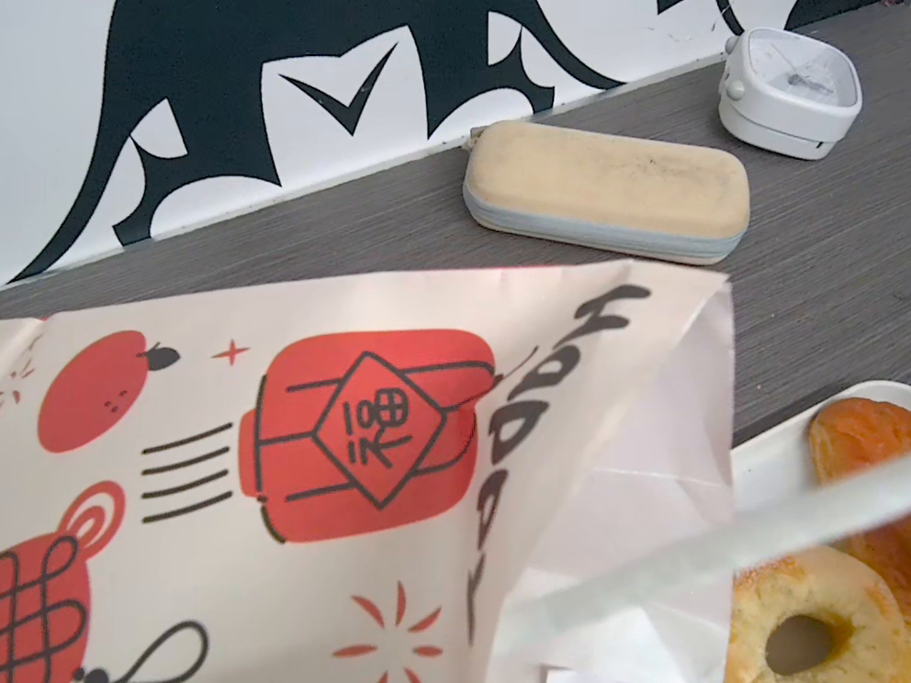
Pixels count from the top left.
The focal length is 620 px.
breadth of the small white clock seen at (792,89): 95 millimeters
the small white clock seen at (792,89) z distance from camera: 435 millimeters
